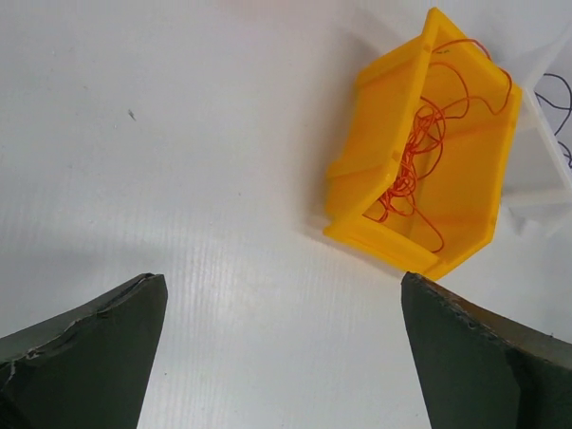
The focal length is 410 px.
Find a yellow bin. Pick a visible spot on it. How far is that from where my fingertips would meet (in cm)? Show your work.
Where the fingertips would meet: at (279, 281), depth ≈ 14.9 cm
Yellow bin: at (457, 195), depth ≈ 33.4 cm
Forward = object depth - fingertip depth = 33.4 - 14.9 = 18.5 cm
Right of the fingertips ≈ 14.5 cm
Down from the fingertips ≈ -4.8 cm
Distance = √(forward² + right² + down²) = √(18.5² + 14.5² + (-4.8)²) = 24.0 cm
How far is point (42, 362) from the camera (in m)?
0.075
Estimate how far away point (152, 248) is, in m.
0.267
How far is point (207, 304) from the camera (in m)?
0.284
